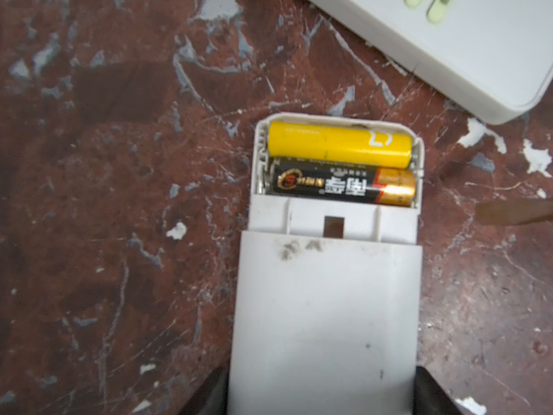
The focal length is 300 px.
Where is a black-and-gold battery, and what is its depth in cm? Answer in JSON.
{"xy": [347, 182], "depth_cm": 8.8}
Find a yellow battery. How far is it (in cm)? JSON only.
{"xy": [350, 145], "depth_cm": 8.9}
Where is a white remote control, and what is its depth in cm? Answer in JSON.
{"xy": [475, 14], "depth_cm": 9.1}
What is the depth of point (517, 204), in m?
0.10
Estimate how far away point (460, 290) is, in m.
0.10
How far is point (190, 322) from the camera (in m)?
0.10
